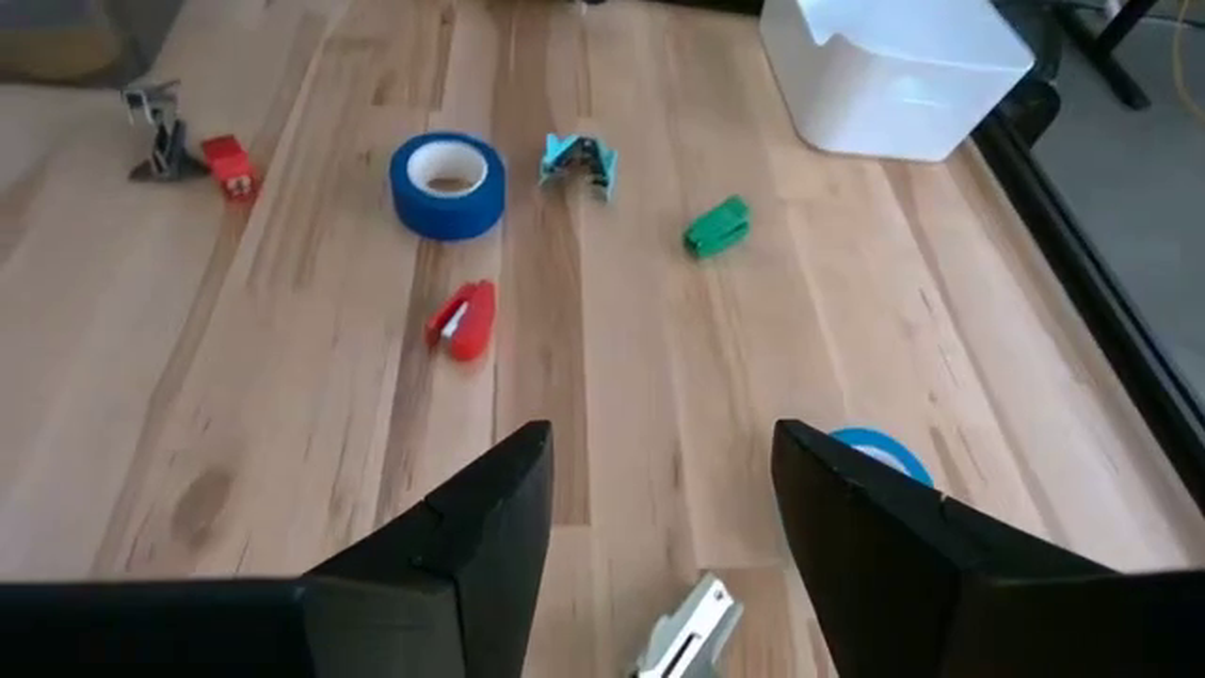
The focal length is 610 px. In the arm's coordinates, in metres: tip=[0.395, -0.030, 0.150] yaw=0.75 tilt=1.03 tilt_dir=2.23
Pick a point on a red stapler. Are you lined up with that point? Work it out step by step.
Red stapler: pixel (458, 326)
Spot straight below the gripper: (584, 639)
Gap right in the image ≈ -0.066 m
Gap up in the image ≈ 0.129 m
Image right, in the arm's axes = (cos(yaw), sin(yaw)) = (cos(0.75), sin(0.75)) = (0.732, 0.682)
Image up, in the arm's axes = (-sin(yaw), cos(yaw)) = (-0.682, 0.732)
Move = gap right × image right + gap up × image up = -0.066 × (0.732, 0.682) + 0.129 × (-0.682, 0.732) = (-0.136, 0.049) m
Target = tip + move = (0.395, -0.030) + (-0.136, 0.049) = (0.259, 0.019) m
Length of the move = √((-0.136)² + 0.049²) = 0.145 m
Lined up (within 0.02 m)? 0.145 ≥ 0.02, so no
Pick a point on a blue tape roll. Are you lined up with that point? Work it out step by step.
Blue tape roll: pixel (441, 213)
Spot straight below the gripper: (584, 639)
Gap right in the image ≈ -0.085 m
Gap up in the image ≈ 0.195 m
Image right, in the arm's axes = (cos(yaw), sin(yaw)) = (cos(0.75), sin(0.75)) = (0.732, 0.682)
Image up, in the arm's axes = (-sin(yaw), cos(yaw)) = (-0.682, 0.732)
Move = gap right × image right + gap up × image up = -0.085 × (0.732, 0.682) + 0.195 × (-0.682, 0.732) = (-0.195, 0.085) m
Target = tip + move = (0.395, -0.030) + (-0.195, 0.085) = (0.200, 0.055) m
Length of the move = √((-0.195)² + 0.085²) = 0.213 m
Lined up (within 0.02 m)? 0.213 ≥ 0.02, so no
